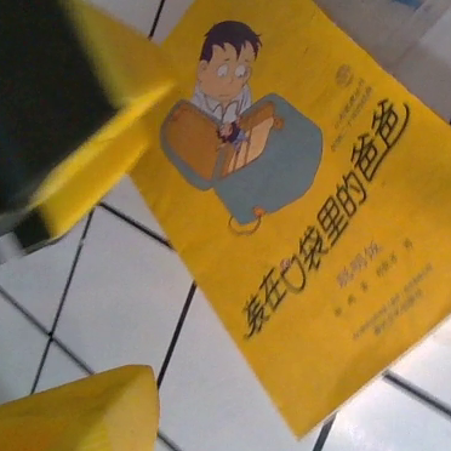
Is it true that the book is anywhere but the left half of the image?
yes
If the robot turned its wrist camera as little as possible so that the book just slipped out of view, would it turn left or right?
left
